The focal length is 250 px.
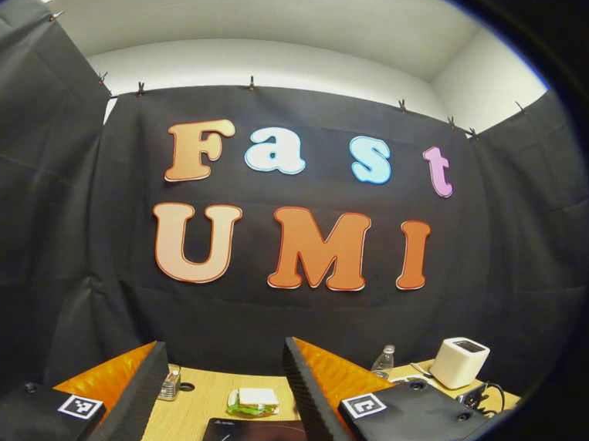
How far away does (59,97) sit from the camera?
0.452 metres

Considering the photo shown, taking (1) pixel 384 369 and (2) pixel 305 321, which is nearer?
(1) pixel 384 369

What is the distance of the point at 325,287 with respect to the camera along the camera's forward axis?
762mm

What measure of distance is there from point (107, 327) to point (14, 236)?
0.547 meters

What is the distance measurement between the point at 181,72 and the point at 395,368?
1.814m

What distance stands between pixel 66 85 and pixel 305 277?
116.9cm

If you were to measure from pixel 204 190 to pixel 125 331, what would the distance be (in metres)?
0.686

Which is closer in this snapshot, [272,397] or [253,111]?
[272,397]

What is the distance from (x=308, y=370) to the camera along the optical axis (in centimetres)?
9.7

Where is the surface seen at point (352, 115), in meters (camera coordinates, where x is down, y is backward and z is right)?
(-0.508, -0.972, 0.282)

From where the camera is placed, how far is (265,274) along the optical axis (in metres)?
0.747

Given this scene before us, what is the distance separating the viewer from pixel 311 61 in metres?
1.179

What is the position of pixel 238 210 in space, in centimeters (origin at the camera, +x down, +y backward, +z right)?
(-3.6, -78.4, -18.1)

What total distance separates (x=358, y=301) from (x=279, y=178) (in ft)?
1.765

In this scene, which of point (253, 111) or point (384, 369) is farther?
point (253, 111)

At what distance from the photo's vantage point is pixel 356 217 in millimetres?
826

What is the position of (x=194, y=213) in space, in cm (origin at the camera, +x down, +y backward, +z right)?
(-3.0, -76.7, -33.0)

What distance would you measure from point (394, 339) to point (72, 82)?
5.418 feet

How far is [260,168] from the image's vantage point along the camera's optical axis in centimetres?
84.4

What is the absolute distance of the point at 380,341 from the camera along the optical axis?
0.770m

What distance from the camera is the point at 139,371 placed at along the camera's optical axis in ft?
0.250
